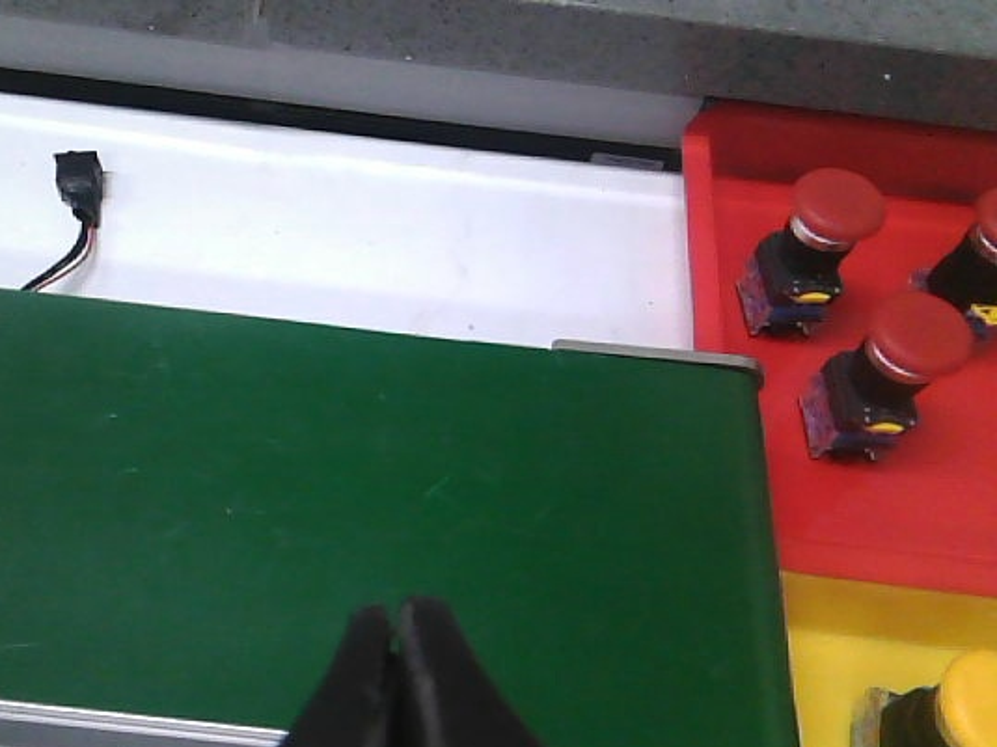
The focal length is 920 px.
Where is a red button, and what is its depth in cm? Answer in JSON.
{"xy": [837, 203], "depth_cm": 37.2}
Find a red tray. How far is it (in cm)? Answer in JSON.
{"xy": [908, 516], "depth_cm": 38.6}
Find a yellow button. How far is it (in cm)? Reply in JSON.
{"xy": [966, 699], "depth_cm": 27.7}
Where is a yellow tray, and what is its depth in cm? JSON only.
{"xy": [858, 634], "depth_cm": 35.8}
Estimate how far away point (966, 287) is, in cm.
39.7
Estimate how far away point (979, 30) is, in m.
0.407
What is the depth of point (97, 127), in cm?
48.3
